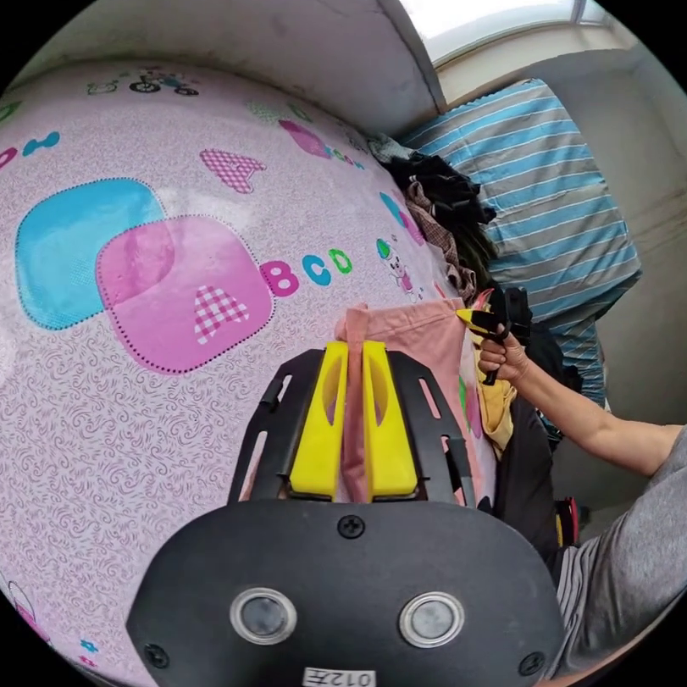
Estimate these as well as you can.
Of point x=214, y=176 and point x=370, y=256, the one nearer the lens is point x=214, y=176.
The z-distance from the camera to point x=181, y=418 is 15.3 centimeters.
The range from the camera to point x=368, y=260 is 44.8 centimeters.
Looking through the camera, point x=131, y=281 is about 15.1 centimeters away.
Out of point x=526, y=218 and point x=324, y=213, closest to the camera is point x=324, y=213.
